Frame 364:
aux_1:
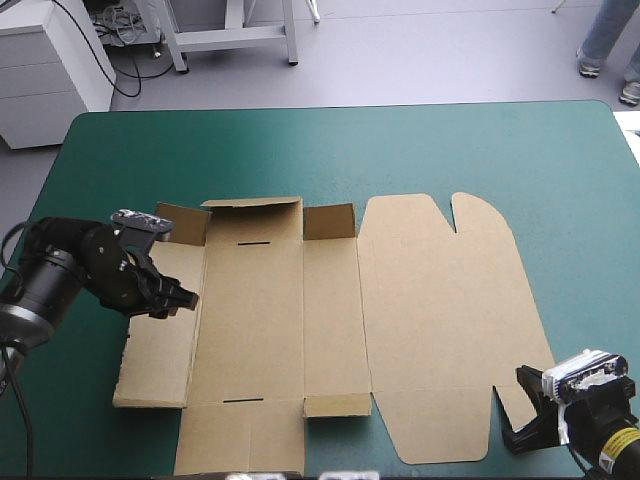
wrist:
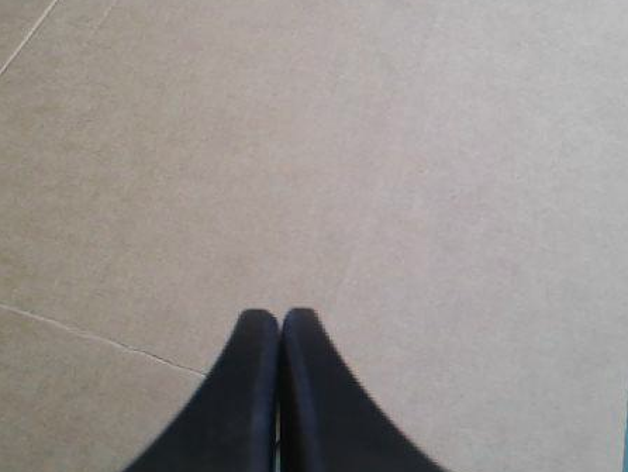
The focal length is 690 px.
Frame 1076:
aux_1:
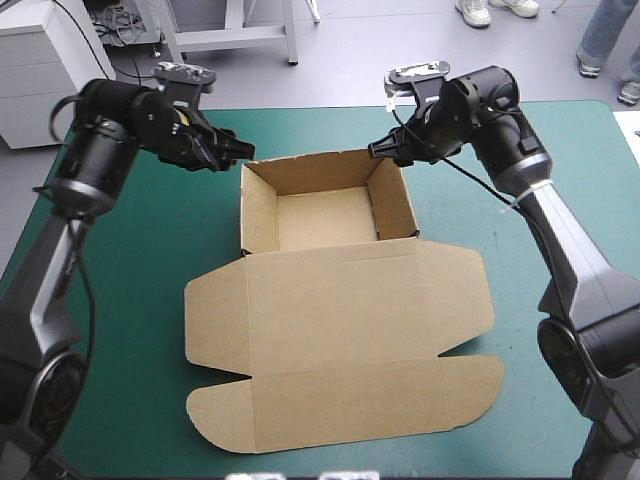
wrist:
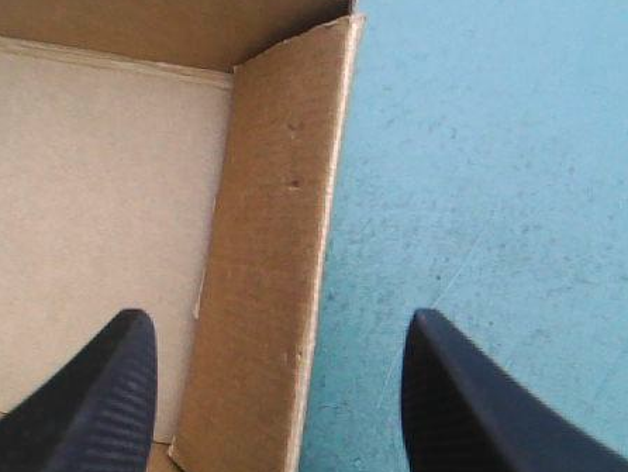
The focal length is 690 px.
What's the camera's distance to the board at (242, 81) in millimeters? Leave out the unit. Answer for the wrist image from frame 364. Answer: 316
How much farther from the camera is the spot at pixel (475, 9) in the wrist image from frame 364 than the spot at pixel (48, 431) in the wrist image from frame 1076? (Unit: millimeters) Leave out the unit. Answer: 258
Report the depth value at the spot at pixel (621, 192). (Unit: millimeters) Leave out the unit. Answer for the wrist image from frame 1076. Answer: 343
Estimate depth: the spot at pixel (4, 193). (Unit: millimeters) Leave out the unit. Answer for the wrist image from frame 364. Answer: 285
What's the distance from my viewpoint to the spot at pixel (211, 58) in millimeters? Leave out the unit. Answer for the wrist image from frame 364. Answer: 322
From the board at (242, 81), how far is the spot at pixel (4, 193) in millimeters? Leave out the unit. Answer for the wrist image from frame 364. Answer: 115
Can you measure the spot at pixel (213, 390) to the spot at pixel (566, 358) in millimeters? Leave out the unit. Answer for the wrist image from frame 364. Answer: 196
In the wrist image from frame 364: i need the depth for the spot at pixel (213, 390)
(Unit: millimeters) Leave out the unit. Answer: 92
